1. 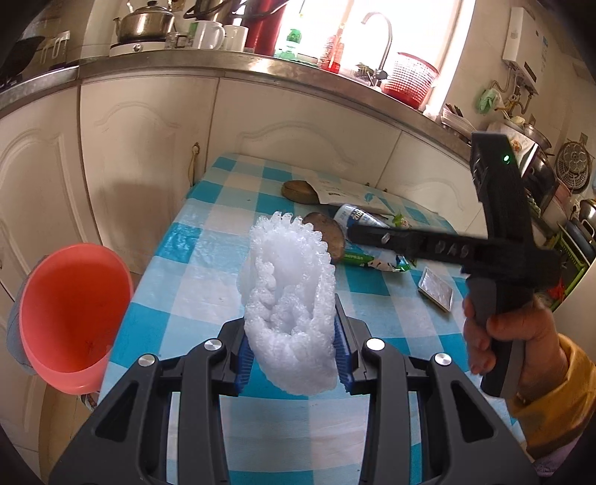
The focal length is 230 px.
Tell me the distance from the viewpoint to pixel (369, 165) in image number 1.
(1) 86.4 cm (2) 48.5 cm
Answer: 2
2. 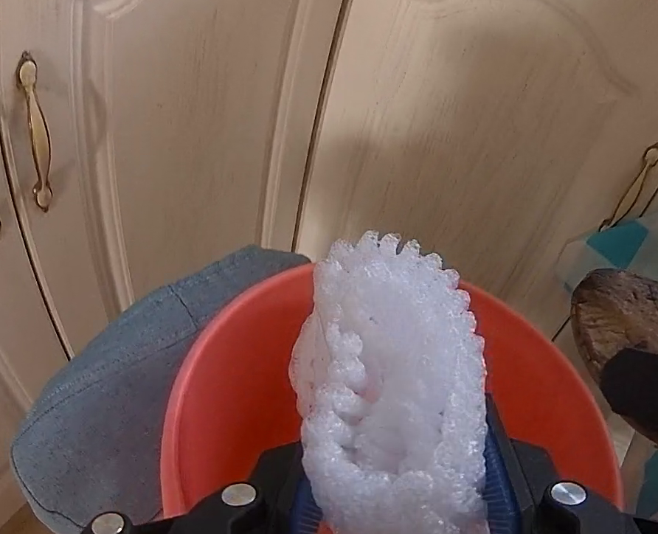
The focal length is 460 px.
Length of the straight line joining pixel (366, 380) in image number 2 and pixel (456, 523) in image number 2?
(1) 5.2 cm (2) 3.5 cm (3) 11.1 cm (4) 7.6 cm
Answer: 2
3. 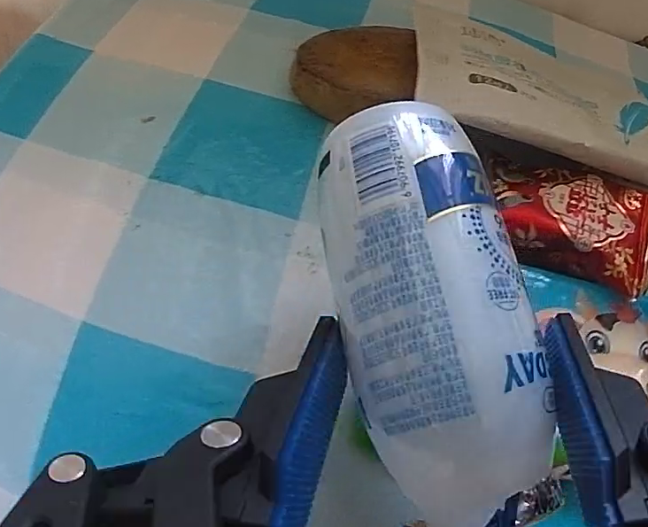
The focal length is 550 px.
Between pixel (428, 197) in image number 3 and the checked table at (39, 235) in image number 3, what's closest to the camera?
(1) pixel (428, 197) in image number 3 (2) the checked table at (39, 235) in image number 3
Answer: 1
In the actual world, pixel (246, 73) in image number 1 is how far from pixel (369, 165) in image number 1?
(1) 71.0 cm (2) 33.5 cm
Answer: 2
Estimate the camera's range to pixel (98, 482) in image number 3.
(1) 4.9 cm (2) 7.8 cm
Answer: 2
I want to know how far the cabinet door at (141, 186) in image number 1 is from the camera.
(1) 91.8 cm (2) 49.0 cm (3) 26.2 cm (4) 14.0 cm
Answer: 2
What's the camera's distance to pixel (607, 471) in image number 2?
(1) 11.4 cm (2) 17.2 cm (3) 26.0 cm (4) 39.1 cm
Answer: 2
